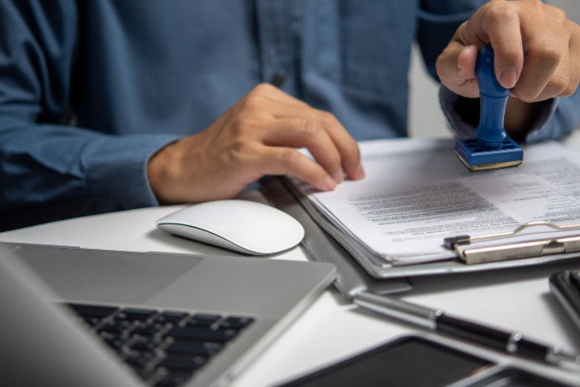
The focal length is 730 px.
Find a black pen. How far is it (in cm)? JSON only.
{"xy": [464, 329], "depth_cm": 37.2}
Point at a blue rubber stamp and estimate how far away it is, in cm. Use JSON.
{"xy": [489, 123], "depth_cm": 50.2}
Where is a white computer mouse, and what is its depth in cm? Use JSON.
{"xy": [236, 227], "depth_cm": 48.3}
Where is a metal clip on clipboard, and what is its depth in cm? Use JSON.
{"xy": [547, 243], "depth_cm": 43.5}
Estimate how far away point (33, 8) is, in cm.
70.4
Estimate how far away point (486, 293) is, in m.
0.422
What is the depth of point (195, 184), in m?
0.587
